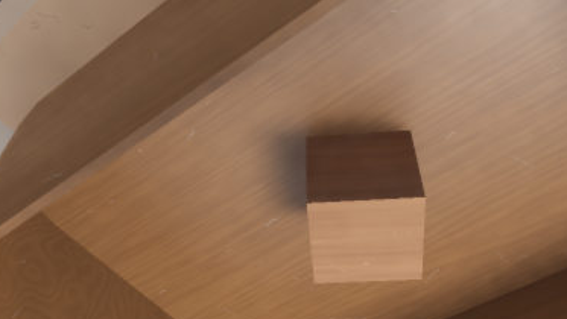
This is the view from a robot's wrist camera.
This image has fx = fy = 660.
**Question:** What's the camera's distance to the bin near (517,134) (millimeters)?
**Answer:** Around 251 mm.

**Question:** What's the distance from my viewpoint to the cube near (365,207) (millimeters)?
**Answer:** About 223 mm.

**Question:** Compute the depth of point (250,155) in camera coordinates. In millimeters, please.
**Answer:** It's roughly 260 mm from the lens.

